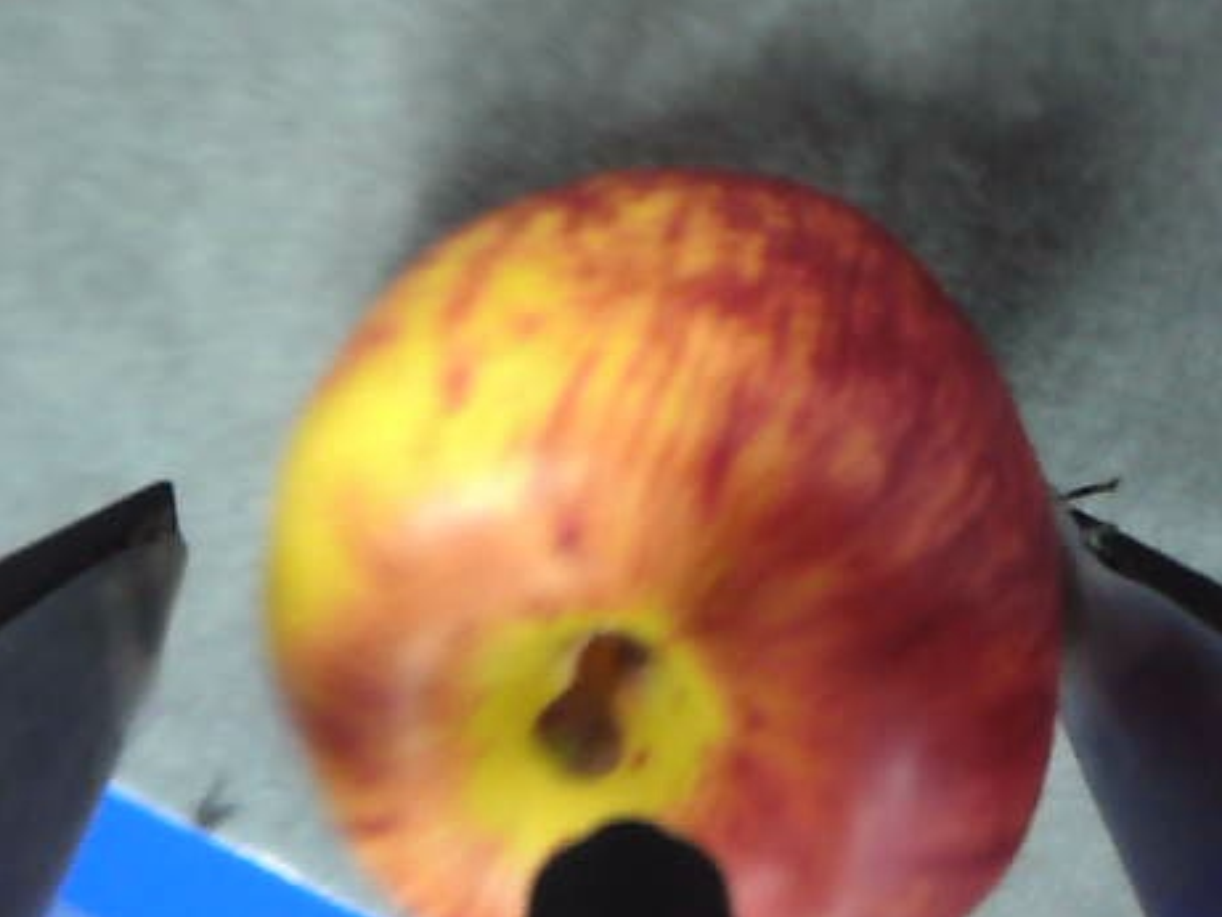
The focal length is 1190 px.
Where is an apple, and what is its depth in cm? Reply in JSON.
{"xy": [724, 375], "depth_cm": 9.5}
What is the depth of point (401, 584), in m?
0.097
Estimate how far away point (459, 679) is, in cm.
9.8
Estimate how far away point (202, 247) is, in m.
0.153
